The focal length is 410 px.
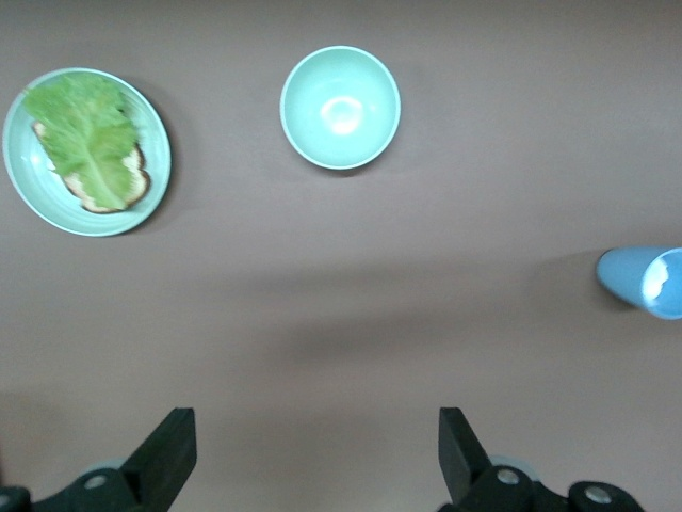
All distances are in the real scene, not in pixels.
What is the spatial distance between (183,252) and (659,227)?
627mm

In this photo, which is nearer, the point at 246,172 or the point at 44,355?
the point at 246,172

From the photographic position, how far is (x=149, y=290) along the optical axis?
55.1 cm

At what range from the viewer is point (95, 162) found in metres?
0.489

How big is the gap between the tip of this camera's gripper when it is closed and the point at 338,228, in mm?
388

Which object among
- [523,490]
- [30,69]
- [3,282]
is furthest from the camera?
[3,282]

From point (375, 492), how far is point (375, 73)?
568 mm

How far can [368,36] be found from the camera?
1.645ft

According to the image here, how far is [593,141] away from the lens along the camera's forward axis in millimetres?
521

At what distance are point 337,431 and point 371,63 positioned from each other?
481mm

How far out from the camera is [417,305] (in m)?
0.555

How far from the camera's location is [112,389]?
22.58 inches

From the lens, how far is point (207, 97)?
0.512m

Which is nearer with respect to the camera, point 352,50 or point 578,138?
point 352,50

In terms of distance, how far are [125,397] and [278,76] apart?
1.580ft

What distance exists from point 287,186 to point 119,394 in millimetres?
374

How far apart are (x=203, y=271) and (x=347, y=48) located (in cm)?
32.7

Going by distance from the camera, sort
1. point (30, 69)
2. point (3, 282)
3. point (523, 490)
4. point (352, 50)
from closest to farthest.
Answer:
point (523, 490)
point (352, 50)
point (30, 69)
point (3, 282)

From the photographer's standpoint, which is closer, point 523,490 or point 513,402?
point 523,490

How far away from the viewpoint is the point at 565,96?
0.512 meters

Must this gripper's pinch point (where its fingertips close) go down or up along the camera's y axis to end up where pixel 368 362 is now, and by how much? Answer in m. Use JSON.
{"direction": "down", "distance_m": 0.077}

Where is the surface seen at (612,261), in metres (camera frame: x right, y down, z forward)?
(0.338, 0.001, 0.517)

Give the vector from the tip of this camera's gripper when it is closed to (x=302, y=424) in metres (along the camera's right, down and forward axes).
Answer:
(-0.050, 0.168, 0.418)

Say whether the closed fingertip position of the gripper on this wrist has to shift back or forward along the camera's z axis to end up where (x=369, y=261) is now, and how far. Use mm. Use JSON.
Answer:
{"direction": "forward", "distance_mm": 381}

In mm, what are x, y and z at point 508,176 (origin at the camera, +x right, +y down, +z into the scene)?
(211, -108, 528)

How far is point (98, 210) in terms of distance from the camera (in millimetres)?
516

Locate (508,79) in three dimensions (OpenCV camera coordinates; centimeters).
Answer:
(20.4, -22.5, 50.9)
